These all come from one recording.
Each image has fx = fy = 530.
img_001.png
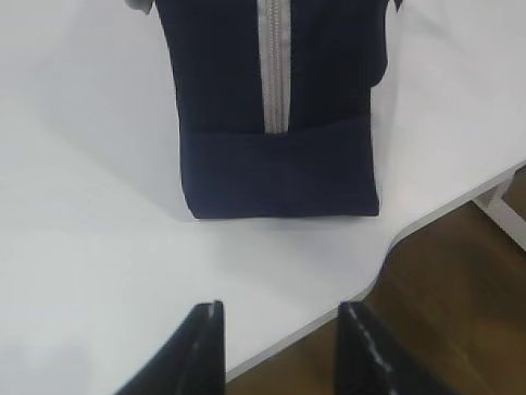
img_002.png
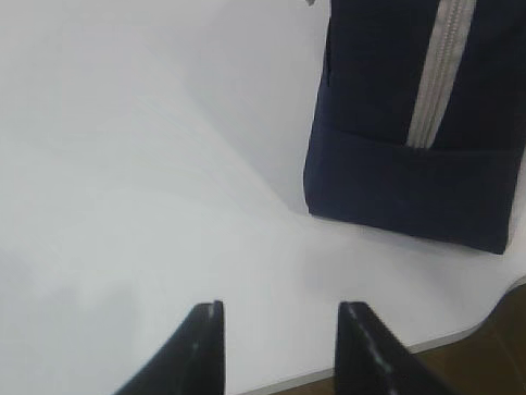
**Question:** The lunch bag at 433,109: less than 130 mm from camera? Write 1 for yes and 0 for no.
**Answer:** 0

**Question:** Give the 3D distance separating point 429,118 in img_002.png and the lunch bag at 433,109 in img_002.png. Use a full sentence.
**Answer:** In the real scene, point 429,118 in img_002.png and the lunch bag at 433,109 in img_002.png are separated by 7 mm, point to point.

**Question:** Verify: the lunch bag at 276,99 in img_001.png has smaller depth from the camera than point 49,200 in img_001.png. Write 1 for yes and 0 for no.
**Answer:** 1

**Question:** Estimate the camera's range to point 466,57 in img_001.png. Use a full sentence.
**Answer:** Seen from the camera, point 466,57 in img_001.png lies at a depth of 489 mm.

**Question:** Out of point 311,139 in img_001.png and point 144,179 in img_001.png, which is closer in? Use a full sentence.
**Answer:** In the depth comparison of point 311,139 in img_001.png and point 144,179 in img_001.png, the closer one is point 311,139 in img_001.png.

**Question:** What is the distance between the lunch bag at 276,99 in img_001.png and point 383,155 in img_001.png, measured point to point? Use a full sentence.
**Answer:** The lunch bag at 276,99 in img_001.png and point 383,155 in img_001.png are 164 mm apart.

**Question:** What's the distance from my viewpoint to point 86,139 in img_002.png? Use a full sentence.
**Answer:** Point 86,139 in img_002.png has a depth from the camera of 445 mm.

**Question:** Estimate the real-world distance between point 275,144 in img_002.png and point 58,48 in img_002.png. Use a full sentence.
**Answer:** The straight-line distance between point 275,144 in img_002.png and point 58,48 in img_002.png is 241 mm.

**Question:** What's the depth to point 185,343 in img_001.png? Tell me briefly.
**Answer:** The depth of point 185,343 in img_001.png is 95 mm.

